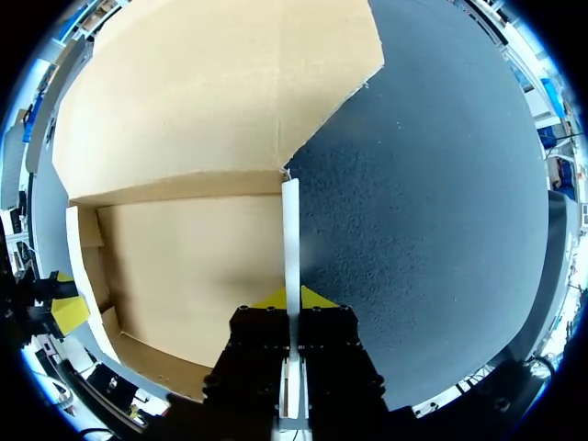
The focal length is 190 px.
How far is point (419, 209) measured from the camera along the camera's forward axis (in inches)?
4.16

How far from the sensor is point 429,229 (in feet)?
0.348

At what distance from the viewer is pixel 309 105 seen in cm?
10.4

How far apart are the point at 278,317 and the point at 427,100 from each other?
0.173 meters

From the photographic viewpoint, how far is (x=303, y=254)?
0.109m

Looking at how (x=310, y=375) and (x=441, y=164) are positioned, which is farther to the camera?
(x=441, y=164)

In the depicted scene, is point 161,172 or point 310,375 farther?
point 161,172

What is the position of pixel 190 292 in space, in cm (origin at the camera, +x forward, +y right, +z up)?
(10.6, -6.8, -4.7)

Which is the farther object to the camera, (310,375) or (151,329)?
(151,329)

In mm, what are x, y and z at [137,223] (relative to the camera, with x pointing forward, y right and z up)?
(108, -117, -2)

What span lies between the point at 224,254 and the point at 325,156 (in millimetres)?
81

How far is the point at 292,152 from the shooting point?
0.348 ft

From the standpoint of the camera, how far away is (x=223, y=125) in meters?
0.106

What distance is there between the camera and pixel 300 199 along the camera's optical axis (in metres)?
0.107

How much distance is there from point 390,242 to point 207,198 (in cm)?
11.3

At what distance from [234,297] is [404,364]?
0.152 m

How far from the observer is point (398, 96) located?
0.102 metres

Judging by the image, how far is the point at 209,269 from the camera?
105mm

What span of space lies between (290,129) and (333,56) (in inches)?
2.81

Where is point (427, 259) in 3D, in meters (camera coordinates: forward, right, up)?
(0.107, 0.089, -0.026)
